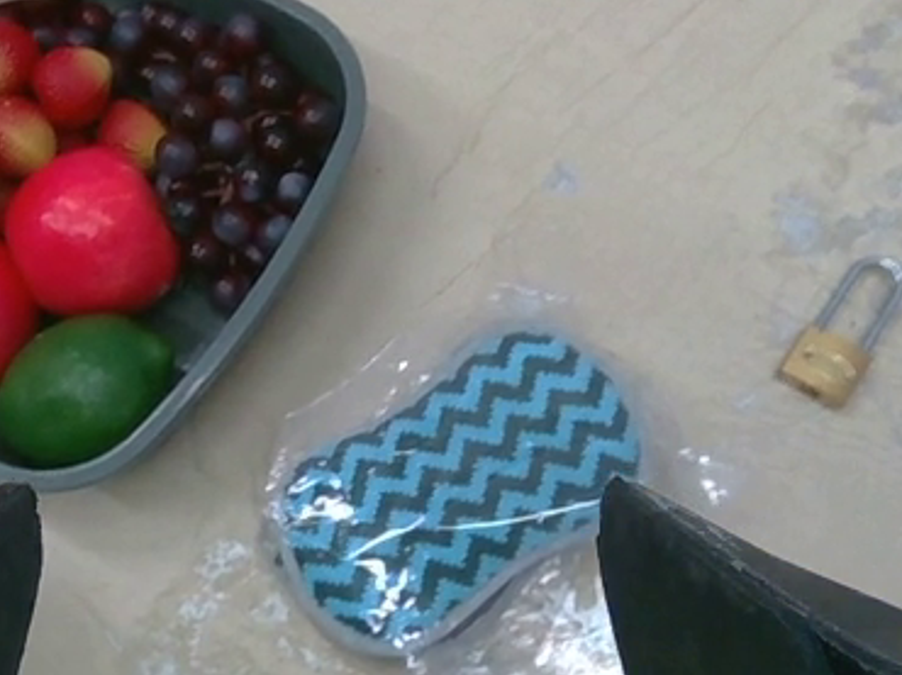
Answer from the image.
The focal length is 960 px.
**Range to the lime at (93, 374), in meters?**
0.396 meters from the camera.

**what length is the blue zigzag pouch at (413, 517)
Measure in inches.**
Maybe 5.9 inches.

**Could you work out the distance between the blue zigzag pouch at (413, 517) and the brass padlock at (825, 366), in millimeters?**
196 millimeters

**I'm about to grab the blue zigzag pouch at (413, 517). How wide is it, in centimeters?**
7.9 centimeters or so.

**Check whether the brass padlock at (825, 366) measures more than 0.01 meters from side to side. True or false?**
true

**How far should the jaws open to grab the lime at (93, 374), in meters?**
Somewhere near 0.076 meters.

